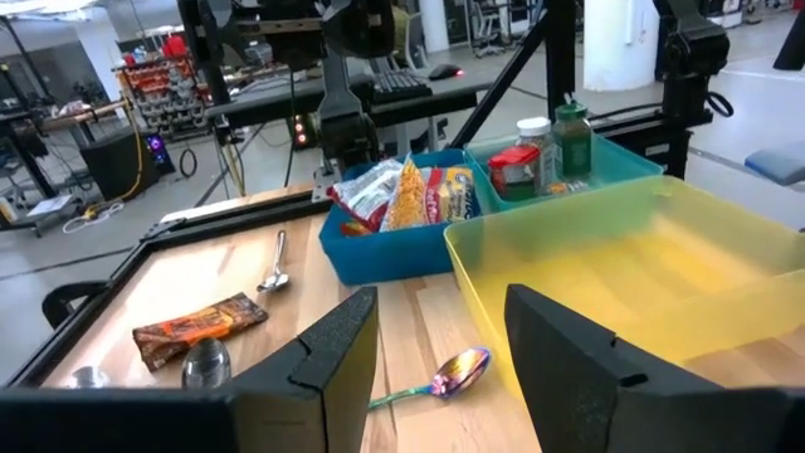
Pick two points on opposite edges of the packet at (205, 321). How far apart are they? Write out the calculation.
Real size ≈ 12.3 cm
Edge pixels: (140, 351), (251, 301)
Apparent size = √((251 - 140)² + (351 - 301)²) = 122 px
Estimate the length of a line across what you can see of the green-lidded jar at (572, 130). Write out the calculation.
Real size ≈ 10.8 cm
Edge pixels: (568, 103), (579, 176)
Apparent size = √((579 - 568)² + (176 - 103)²) = 74 px
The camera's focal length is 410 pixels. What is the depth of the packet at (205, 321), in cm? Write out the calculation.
Distance from the camera = focal length × real size / apparent size = 410 × 12.3 / 122 = 41.3 cm
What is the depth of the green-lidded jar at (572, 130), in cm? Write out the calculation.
Distance from the camera = focal length × real size / apparent size = 410 × 10.8 / 74 = 59.8 cm
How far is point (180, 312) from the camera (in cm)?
49.6
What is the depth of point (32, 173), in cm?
383.0
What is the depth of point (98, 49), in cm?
439.0
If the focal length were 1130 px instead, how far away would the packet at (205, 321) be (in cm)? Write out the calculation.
Distance from the camera = focal length × real size / apparent size = 1130 × 12.3 / 122 = 113.9 cm
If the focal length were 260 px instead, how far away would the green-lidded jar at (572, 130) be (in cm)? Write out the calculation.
Distance from the camera = focal length × real size / apparent size = 260 × 10.8 / 74 = 37.9 cm
